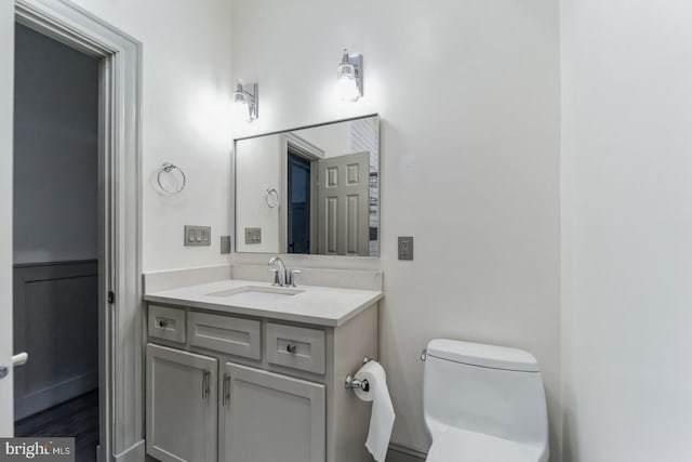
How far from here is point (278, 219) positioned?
1.87 m

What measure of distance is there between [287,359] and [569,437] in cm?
114

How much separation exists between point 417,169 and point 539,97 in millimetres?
581

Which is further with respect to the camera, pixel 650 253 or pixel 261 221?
pixel 261 221

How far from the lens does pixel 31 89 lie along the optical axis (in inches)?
76.1

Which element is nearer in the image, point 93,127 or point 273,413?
point 273,413

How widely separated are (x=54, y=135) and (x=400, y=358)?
8.71ft

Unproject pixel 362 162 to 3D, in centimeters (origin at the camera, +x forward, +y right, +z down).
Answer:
(162, 9, -37)

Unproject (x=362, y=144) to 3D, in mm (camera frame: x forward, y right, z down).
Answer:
(1615, 90, -466)

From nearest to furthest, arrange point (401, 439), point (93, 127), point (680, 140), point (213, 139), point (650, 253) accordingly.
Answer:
point (680, 140) < point (650, 253) < point (401, 439) < point (213, 139) < point (93, 127)

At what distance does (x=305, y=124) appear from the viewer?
5.86 ft

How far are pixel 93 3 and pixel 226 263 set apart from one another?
4.62 ft

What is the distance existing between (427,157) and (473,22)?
2.13 feet

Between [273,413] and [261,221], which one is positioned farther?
[261,221]

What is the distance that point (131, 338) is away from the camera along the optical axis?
56.7 inches

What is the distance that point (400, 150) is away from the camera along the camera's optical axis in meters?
1.54

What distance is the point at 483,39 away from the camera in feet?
4.56

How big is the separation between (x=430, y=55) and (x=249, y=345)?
1594 millimetres

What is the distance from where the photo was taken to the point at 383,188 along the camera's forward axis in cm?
158

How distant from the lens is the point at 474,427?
119cm

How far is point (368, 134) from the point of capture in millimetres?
1600

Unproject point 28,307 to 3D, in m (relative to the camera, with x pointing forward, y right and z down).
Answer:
(1.87, -1.98, 0.48)

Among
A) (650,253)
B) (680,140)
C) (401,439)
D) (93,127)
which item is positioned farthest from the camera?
(93,127)
